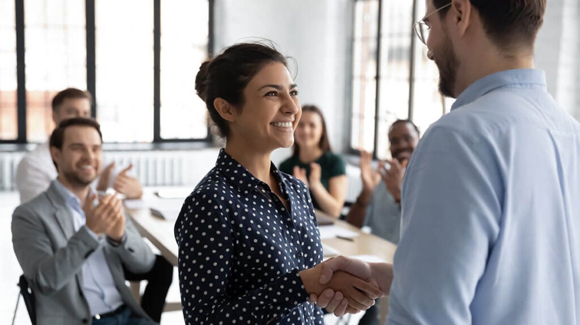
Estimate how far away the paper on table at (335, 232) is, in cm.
346.1
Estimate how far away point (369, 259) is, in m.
2.938
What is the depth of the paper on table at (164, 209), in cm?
403.9
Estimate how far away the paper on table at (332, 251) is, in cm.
292.8
